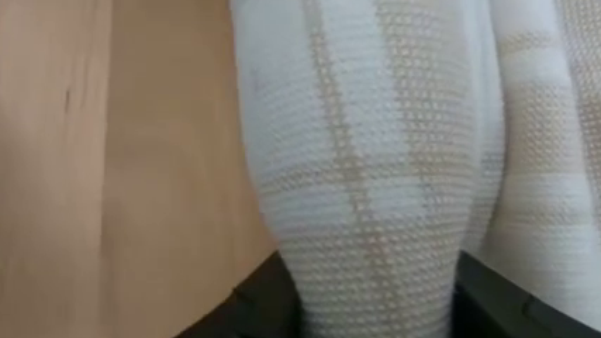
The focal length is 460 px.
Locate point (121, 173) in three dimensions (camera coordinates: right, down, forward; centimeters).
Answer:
(-4.7, 0.1, 12.4)

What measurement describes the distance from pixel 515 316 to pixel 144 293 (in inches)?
3.56

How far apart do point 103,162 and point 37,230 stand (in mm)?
26

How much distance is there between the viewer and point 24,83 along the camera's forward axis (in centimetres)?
13.3

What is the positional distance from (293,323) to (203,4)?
0.309 feet

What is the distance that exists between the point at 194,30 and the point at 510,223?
9.8 centimetres

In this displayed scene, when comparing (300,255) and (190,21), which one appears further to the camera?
(190,21)

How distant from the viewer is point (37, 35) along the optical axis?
135 mm

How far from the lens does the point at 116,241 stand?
0.122 m

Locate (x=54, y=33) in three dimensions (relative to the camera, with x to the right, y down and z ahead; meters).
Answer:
(-0.070, -0.039, 0.134)

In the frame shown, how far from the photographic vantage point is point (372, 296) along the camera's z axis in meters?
0.071

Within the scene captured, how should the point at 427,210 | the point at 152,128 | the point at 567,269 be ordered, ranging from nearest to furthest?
1. the point at 427,210
2. the point at 567,269
3. the point at 152,128

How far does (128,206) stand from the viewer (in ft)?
0.403

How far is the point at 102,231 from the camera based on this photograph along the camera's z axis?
12.3 centimetres

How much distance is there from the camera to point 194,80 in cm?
12.5

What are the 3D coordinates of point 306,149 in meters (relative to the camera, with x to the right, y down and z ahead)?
(0.001, -0.003, 0.071)

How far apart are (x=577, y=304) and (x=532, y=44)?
0.068 metres

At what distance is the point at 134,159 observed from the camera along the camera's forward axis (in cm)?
12.4

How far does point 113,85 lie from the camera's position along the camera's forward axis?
0.421ft

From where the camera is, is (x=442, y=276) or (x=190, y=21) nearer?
(x=442, y=276)

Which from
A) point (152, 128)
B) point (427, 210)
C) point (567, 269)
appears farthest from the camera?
point (152, 128)

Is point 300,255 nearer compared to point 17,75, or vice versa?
point 300,255

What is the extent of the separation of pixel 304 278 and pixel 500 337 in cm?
3.2
